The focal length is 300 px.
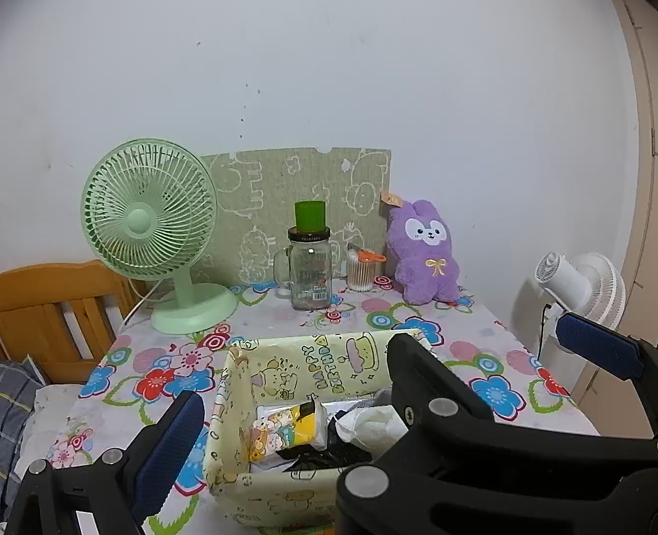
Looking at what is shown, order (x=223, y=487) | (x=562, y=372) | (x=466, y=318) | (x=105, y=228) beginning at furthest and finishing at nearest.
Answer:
(x=562, y=372), (x=466, y=318), (x=105, y=228), (x=223, y=487)

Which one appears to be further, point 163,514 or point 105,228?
point 105,228

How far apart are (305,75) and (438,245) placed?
1.381ft

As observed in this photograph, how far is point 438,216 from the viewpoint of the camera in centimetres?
60.6

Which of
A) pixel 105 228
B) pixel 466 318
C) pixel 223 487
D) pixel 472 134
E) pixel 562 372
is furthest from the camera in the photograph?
pixel 562 372

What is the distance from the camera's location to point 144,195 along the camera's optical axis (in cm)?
33.5

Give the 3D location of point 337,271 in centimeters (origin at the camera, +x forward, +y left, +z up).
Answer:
(65.9, -1.9, -1.0)

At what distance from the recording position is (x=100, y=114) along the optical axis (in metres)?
0.444

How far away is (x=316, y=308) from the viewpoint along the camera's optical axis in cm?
52.6

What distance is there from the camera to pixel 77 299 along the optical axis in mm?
545

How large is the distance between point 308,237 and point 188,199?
0.197m

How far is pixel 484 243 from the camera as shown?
69.6 centimetres

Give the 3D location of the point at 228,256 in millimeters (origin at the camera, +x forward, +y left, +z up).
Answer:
(617, 211, 27)

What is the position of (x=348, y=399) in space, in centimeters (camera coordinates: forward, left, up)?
(30.5, -2.2, -14.3)

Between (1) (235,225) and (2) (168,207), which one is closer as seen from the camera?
(2) (168,207)

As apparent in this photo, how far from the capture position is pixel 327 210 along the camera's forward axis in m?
0.617

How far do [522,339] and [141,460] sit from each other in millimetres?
1069

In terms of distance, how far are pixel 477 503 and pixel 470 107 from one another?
73.6cm

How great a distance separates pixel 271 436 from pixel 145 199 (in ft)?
1.059

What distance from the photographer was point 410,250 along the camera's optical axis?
0.555 meters

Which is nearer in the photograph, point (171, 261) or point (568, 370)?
point (171, 261)

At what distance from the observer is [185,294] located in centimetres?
49.8

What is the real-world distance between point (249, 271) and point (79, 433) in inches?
18.25
